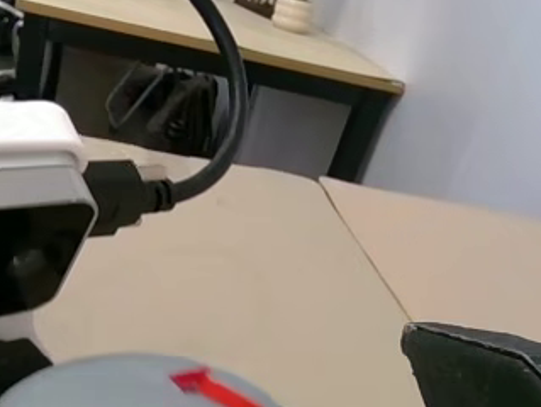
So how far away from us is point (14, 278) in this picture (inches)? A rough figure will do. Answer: Its depth is about 6 inches.
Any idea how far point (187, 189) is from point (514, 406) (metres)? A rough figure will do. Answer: ~0.11 metres
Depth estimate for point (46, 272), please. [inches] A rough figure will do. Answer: I'd estimate 6 inches.
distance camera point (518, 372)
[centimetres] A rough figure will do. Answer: It's about 8 centimetres away.
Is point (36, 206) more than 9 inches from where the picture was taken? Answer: no
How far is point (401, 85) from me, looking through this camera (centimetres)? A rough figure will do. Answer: Close to 130 centimetres.
